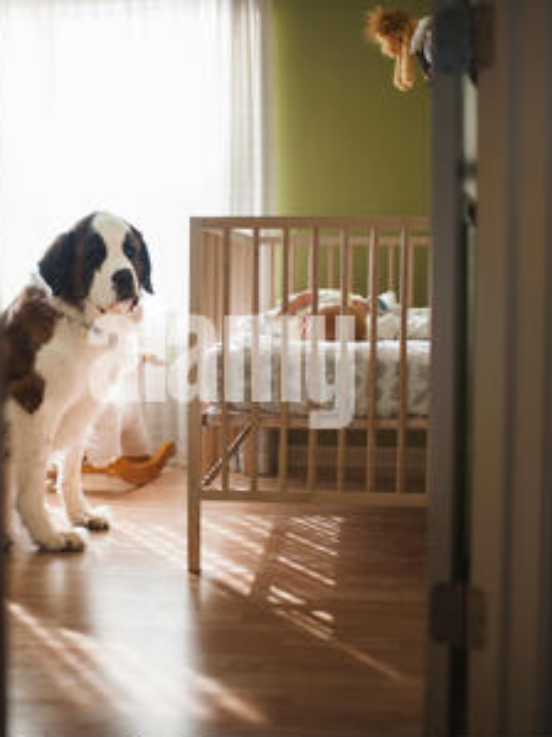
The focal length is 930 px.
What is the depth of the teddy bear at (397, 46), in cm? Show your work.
Edges: (398, 8), (398, 91)
Real size ≈ 30.5 cm
Apparent size = 91 - 8 = 83 px
Distance = focal length × real size / apparent size = 930 × 30.5 / 83 = 341.7 cm
